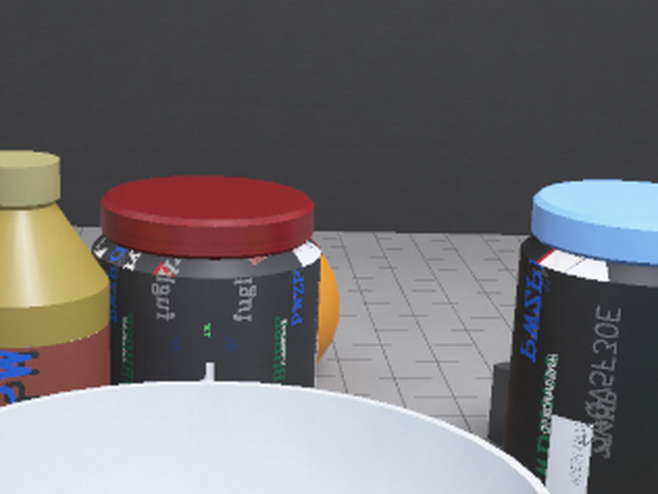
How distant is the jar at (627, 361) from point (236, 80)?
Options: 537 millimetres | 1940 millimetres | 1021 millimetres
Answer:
537 millimetres
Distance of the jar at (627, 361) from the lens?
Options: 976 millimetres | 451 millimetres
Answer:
451 millimetres
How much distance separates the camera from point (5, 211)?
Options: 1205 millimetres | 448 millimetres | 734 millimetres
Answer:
448 millimetres
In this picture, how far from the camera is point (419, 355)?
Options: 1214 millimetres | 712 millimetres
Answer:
712 millimetres
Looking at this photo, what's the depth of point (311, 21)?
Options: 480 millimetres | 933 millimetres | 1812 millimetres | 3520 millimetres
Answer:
933 millimetres
